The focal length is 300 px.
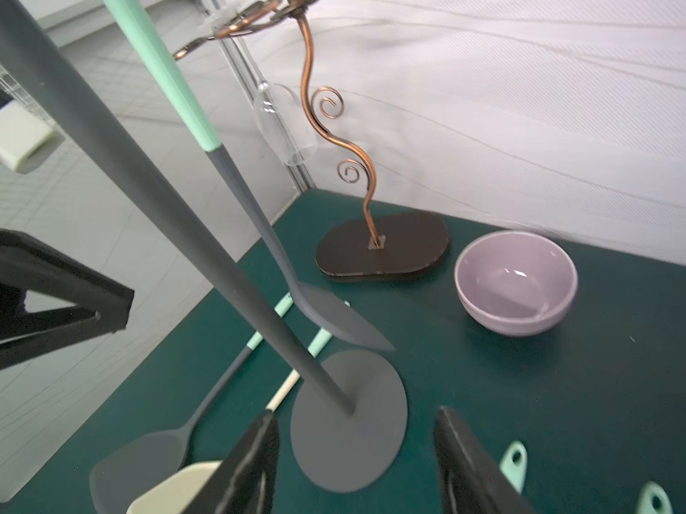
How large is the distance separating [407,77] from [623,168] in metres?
0.274

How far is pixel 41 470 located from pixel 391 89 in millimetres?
719

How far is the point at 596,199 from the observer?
36.7 cm

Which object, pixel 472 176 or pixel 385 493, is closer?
pixel 385 493

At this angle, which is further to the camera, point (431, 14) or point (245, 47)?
point (245, 47)

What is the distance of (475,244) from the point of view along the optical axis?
1.187ft

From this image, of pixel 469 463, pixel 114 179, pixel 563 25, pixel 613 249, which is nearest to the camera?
pixel 469 463

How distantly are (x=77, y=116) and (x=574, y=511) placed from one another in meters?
0.402

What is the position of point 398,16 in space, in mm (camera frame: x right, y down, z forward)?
(68, -271, 361)

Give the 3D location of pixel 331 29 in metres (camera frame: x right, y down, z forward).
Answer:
(-0.015, -0.298, 0.422)

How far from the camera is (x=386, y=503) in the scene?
0.288 meters

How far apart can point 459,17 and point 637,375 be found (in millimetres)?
386

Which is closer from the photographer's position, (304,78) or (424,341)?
(304,78)

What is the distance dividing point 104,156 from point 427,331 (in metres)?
0.353

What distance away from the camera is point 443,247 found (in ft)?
1.445

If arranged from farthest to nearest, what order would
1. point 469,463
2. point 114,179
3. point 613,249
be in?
point 613,249
point 114,179
point 469,463

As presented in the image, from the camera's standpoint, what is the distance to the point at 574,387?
0.294 m

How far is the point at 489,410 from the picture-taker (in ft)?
1.004

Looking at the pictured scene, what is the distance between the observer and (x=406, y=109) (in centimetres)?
44.4

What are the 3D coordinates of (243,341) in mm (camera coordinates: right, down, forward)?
(-156, 123, 484)

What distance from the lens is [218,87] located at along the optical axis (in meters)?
0.557

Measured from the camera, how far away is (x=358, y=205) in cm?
61.6

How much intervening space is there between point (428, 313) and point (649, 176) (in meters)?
0.277
